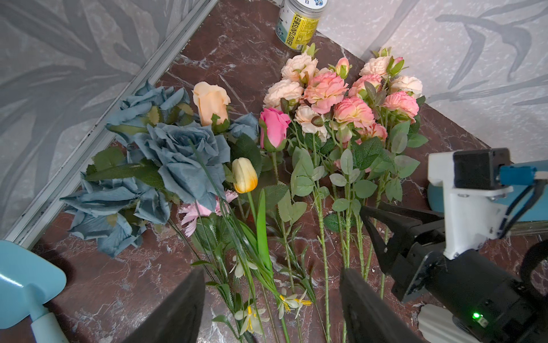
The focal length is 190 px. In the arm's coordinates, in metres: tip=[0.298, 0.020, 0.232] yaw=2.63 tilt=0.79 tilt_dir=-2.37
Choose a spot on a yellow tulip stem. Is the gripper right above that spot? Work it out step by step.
Yellow tulip stem: pixel (252, 205)
Where the gripper would land: (242, 251)
Offset right in the picture ≈ 0.016 m
Offset up in the picture ≈ 0.051 m
Picture right, in the arm's axes = (cos(yaw), sin(yaw)) = (cos(2.63), sin(2.63)) = (-0.872, 0.490)
Picture up, in the arm's axes = (-sin(yaw), cos(yaw)) = (-0.490, -0.872)
Move = offset right × picture right + offset up × picture up = 0.016 × (-0.872, 0.490) + 0.051 × (-0.490, -0.872) = (-0.039, -0.037) m
Target = tip + move = (0.298, 0.020) + (-0.039, -0.037) = (0.259, -0.017) m
Length of the move = √((-0.039)² + (-0.037)²) = 0.054 m
Lined up (within 0.02 m)? 0.054 ≥ 0.02, so no
